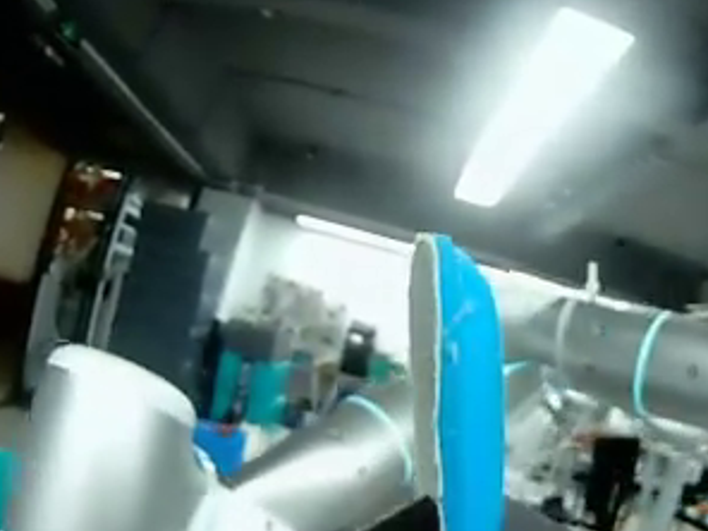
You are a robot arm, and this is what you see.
1. Compare the spot at (273, 39) with the spot at (613, 240): which one is closer to the camera?
(1) the spot at (273, 39)
(2) the spot at (613, 240)
1
2. Check if the spot at (496, 116) is closer to camera than the spot at (233, 364).
(1) No
(2) Yes
1
3. If I'm looking through this camera, how far away is the spot at (63, 187)?
(1) 1 foot
(2) 3 feet
(3) 6 feet
(4) 13 feet
4
4. Tell me the distance from the viewpoint to the spot at (455, 223).
(1) 15 feet
(2) 9 feet
1
5. Please determine how far apart the spot at (455, 223) and the spot at (63, 187) are.
(1) 12 feet
(2) 27 feet
(3) 18 feet
1
6. Depth to the spot at (632, 92), please.
(1) 8 feet
(2) 15 feet
1
